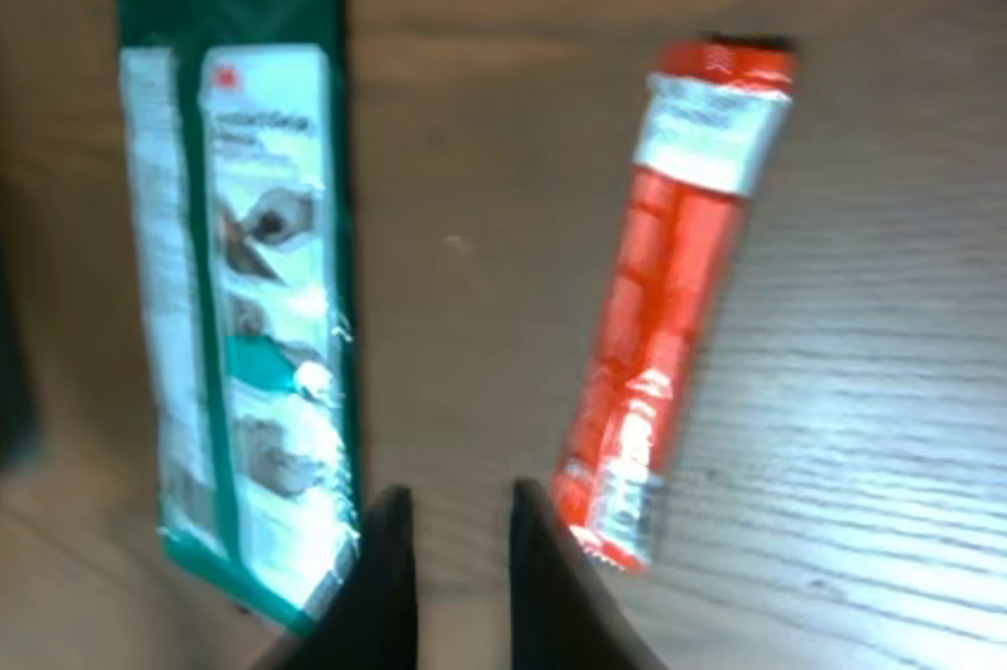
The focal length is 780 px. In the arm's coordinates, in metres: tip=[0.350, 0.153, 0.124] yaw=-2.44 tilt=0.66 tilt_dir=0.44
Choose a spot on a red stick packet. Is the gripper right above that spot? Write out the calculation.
Red stick packet: pixel (724, 79)
Going straight down, the gripper lands at: (774, 291)
Offset right in the picture: about -0.017 m
Offset up in the picture: about 0.052 m
Picture right, in the arm's axes = (cos(yaw), sin(yaw)) = (cos(-2.44), sin(-2.44)) = (-0.764, -0.645)
Picture up, in the arm's axes = (-sin(yaw), cos(yaw)) = (0.645, -0.764)
Move = offset right * picture right + offset up * picture up = -0.017 * (-0.764, -0.645) + 0.052 * (0.645, -0.764) = (0.047, -0.029) m
Goal = tip + move = (0.350, 0.153) + (0.047, -0.029) = (0.397, 0.124) m
Length of the move = sqrt(0.047^2 + (-0.029)^2) = 0.055 m
Lined up (within 0.02 m)? 0.055 >= 0.02, so no
